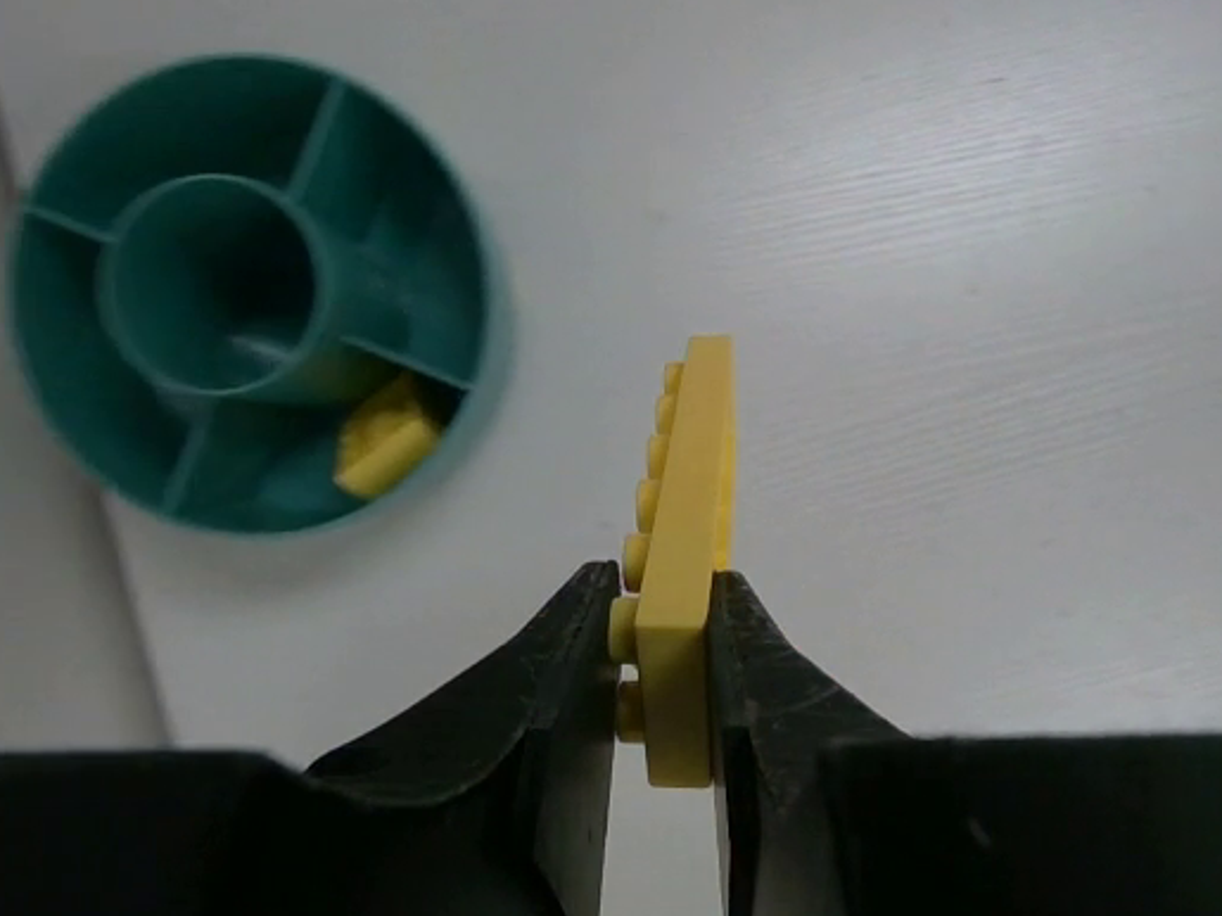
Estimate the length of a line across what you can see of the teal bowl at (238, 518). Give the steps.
True size ≈ 15.1 cm
Edge pixels: (36, 401), (458, 190)
Apparent size = √((458 − 36)² + (401 − 190)²) = 472 px
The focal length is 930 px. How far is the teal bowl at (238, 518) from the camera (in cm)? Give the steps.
Depth = focal length × true size / apparent size = 930 × 15.1 / 472 = 29.8 cm
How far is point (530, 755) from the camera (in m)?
0.08
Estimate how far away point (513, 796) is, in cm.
6.4
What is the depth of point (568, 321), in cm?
38.2
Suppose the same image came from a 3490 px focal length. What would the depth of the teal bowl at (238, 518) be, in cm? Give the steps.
Depth = focal length × true size / apparent size = 3490 × 15.1 / 472 = 111.7 cm
